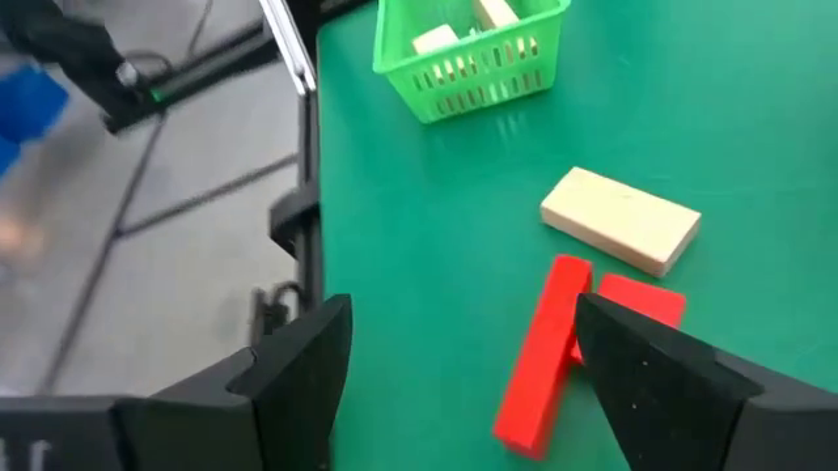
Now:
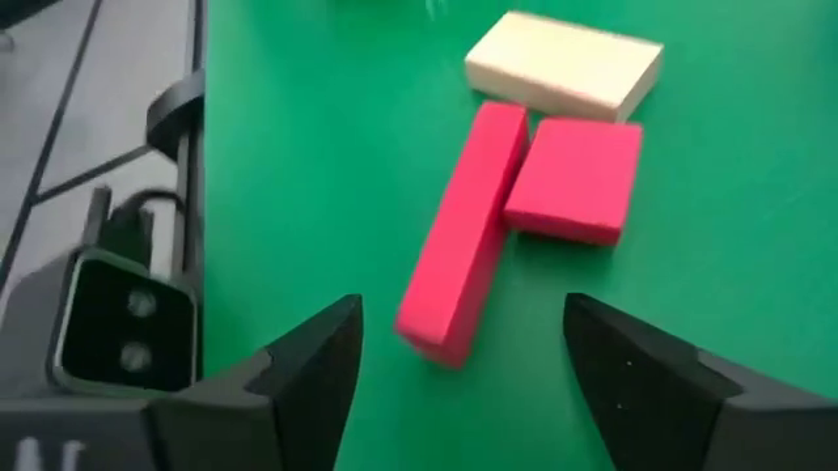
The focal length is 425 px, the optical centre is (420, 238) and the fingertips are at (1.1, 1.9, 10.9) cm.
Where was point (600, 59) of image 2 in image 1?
[650, 219]
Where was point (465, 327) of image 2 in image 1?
[546, 439]
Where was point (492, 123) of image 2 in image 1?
[565, 273]
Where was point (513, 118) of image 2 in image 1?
[582, 271]
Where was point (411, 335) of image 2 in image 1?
[506, 439]
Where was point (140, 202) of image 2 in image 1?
[278, 295]
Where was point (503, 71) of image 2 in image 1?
[571, 219]
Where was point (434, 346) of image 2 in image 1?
[524, 447]
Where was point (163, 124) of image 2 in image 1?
[282, 226]
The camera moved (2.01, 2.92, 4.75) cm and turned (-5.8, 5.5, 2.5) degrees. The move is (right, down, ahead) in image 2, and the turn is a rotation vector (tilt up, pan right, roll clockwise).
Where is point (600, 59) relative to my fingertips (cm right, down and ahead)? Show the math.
Match in image 1: (650, 219)
Lens distortion: small
Without the rotation = (650, 219) rotated by (5.8, -5.5, -2.5) degrees = (600, 169)
Disparity in y = 169 - 59 = 110 px
Pixels from centre = 169 - 238 = -69 px
Depth = (focal length * move down - pixels from centre * move ahead) / disparity = (425 * 2.92 - (-69) * 4.75) / 110 = (1241 - (-327.75)) / 110 = 1568.75 / 110 = 14.3 cm
Right of the camera = (x - centre x) * depth / focal length = (600 - 420) * 14.3 / 425 = 6.1 cm
Down from the camera = (y - centre y) * depth / focal length = (59 - 238) * 14.3 / 425 = -6.0 cm
Offset = (right, down, depth) - fingertips = (6.1, -6.0, 14.3) - (1.1, 1.9, 10.9) = (5.0, -7.9, 3.4) cm
Between the fingers? no
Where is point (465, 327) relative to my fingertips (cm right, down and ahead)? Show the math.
Match in image 1: (546, 439)
Lens distortion: small
Without the rotation = (546, 439) rotated by (5.8, -5.5, -2.5) degrees = (506, 380)
Disparity in y = 380 - 327 = 53 px
Pixels from centre = 380 - 238 = 142 px
Depth = (focal length * move down - pixels from centre * move ahead) / disparity = (425 * 2.92 - 142 * 4.75) / 53 = (1241 - 674.5) / 53 = 566.5 / 53 = 10.7 cm
Right of the camera = (x - centre x) * depth / focal length = (465 - 420) * 10.7 / 425 = 1.1 cm
Down from the camera = (y - centre y) * depth / focal length = (327 - 238) * 10.7 / 425 = 2.2 cm
Offset = (right, down, depth) - fingertips = (1.1, 2.2, 10.7) - (1.1, 1.9, 10.9) = (0.0, 0.3, -0.2) cm
Between the fingers? yes
